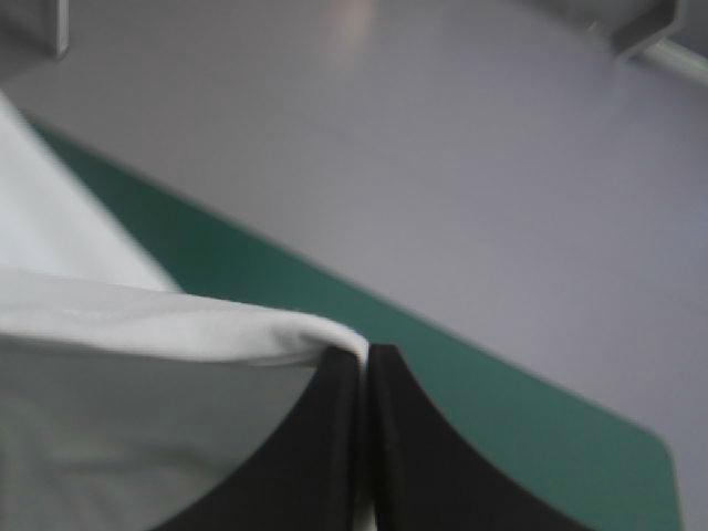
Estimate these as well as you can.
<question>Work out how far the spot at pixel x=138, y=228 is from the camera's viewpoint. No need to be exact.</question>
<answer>~0.72 meters</answer>
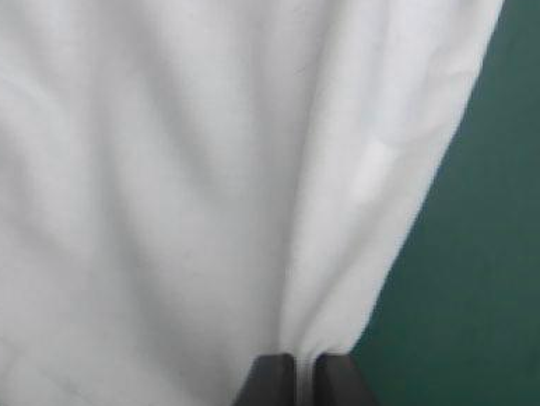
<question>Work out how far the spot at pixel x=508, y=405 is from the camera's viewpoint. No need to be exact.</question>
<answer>~0.27 meters</answer>
